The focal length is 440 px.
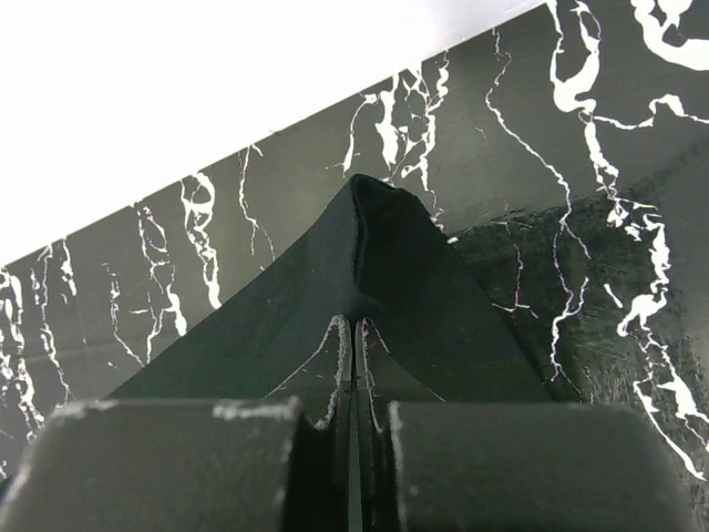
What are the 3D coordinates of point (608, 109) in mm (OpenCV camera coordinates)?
(108, -70, 186)

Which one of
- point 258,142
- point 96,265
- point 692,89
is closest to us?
point 692,89

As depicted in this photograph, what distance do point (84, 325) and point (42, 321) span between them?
0.048m

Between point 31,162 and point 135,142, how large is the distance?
0.081 metres

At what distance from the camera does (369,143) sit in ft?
0.749

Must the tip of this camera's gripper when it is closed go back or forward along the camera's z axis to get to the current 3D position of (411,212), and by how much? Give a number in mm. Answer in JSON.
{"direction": "forward", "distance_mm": 69}

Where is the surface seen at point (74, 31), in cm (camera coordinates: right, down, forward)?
(-14.8, -12.5, 22.4)

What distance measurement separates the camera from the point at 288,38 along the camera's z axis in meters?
0.222

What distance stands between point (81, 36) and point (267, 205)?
0.129 metres

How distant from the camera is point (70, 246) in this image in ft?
1.049

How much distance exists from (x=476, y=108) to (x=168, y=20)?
0.161 metres

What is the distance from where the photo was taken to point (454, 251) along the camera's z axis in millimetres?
211

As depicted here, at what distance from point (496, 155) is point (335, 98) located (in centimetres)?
9.2

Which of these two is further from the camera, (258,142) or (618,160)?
(258,142)

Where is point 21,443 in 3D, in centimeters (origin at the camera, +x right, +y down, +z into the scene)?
(-27.0, 13.9, 34.4)

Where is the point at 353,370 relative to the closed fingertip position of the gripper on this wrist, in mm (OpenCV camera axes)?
(1, 4, -50)

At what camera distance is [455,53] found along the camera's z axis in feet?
0.692

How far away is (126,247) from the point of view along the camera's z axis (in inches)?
11.70

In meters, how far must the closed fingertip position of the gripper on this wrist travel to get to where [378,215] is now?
0.086

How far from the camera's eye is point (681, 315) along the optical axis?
0.176 meters

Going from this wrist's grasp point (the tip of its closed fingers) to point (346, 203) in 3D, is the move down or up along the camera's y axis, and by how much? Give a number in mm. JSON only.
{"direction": "up", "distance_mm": 54}

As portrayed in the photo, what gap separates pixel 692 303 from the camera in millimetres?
175

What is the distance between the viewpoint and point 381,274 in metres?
0.217

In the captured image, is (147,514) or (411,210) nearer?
(147,514)

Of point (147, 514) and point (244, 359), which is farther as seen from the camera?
point (244, 359)

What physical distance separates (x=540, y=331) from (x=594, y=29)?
0.445ft

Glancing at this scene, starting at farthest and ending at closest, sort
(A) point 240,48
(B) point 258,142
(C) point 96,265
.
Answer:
(C) point 96,265 → (B) point 258,142 → (A) point 240,48
